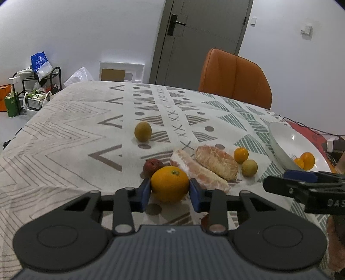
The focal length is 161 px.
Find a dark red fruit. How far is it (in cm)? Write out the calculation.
Position in the image: (153, 166)
Opposite edges: (143, 172), (159, 160)
Apparent size = sqrt((159 - 143)^2 + (172 - 160)^2) = 20 px
Real size: about 2.3 cm
Distance from the camera = focal length * real size / apparent size = 161 * 2.3 / 20 = 18.5 cm
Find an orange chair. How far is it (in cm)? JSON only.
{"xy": [235, 77], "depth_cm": 73.1}
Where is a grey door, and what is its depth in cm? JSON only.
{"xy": [194, 32], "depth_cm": 129.2}
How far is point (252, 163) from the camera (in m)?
0.21
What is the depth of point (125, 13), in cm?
107.7
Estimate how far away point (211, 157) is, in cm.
21.8
